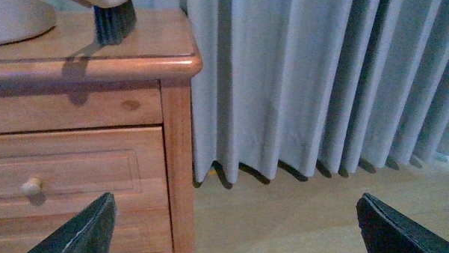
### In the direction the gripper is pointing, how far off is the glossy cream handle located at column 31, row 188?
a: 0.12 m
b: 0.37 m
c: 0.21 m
c

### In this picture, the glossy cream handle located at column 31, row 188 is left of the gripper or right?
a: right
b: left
b

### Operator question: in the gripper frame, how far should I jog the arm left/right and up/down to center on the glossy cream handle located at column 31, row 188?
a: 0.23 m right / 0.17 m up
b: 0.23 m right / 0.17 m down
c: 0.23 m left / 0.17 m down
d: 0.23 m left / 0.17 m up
c

